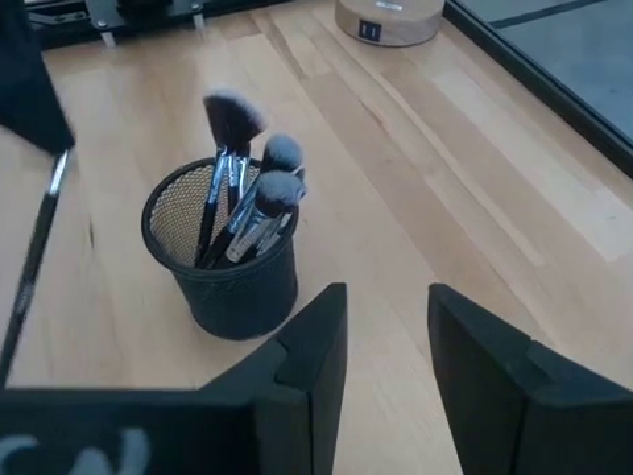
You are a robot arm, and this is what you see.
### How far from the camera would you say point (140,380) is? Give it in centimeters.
30.4 centimeters

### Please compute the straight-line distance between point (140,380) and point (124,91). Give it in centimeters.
34.1 centimeters

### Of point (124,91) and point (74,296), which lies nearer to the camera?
point (74,296)

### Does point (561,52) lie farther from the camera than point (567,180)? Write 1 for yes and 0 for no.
1

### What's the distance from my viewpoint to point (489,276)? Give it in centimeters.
35.0 centimeters

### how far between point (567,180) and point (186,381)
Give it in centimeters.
39.8 centimeters

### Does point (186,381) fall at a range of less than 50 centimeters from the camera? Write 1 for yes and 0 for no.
1

